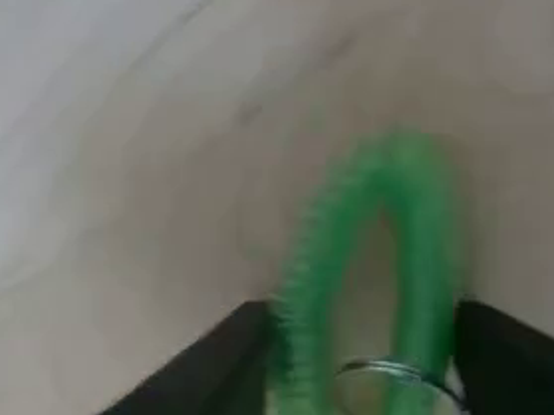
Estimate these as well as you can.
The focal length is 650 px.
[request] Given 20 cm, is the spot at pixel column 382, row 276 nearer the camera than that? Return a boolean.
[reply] True
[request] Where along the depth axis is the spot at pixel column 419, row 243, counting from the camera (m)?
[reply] That's 0.091 m.
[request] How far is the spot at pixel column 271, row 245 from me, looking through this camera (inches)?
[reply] Close to 3.7 in.
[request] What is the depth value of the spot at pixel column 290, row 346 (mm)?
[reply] 97 mm.
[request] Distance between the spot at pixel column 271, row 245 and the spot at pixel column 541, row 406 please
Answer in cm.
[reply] Close to 4.1 cm.
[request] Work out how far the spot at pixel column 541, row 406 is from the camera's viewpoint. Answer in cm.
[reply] 7.6 cm.
